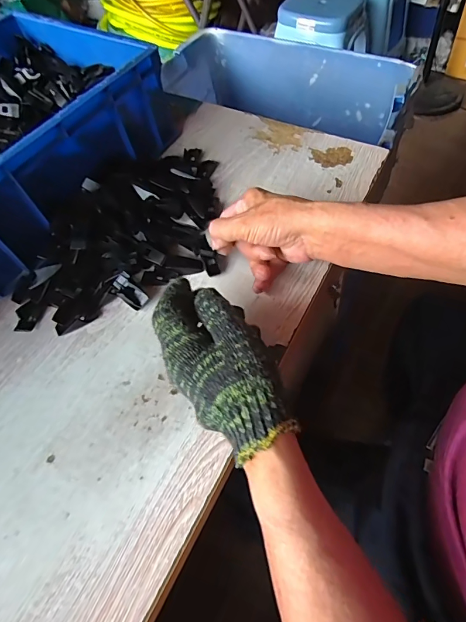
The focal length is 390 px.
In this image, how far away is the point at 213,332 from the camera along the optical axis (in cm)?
31.8

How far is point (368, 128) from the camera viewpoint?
833mm

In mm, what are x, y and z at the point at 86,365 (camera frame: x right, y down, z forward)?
(-140, 51, 413)

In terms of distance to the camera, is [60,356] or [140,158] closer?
[60,356]

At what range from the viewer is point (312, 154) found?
0.520m

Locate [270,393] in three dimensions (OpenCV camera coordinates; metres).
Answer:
(0.030, 0.059, 0.291)

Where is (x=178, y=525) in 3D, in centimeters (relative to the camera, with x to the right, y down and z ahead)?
(-3.9, 16.6, 33.0)

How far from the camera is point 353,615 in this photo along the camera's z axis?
0.849 ft

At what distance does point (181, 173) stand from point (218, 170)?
5.3cm

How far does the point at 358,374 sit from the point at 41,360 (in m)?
0.878

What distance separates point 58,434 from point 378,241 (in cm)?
33.3

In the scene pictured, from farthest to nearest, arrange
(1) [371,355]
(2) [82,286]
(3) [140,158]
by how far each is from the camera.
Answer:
(1) [371,355] > (3) [140,158] > (2) [82,286]

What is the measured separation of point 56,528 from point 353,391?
886mm

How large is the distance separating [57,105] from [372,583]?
2.065 feet

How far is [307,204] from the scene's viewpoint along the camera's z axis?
34.8cm

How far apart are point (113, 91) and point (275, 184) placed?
0.714 ft

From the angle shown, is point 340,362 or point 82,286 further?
point 340,362

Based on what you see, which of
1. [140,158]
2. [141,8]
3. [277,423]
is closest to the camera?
[277,423]

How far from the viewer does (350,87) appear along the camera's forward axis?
0.782 metres

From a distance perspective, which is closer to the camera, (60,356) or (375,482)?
(60,356)

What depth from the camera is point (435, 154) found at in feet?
5.039

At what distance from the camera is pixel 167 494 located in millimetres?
342

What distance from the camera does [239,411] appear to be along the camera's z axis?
0.290 metres
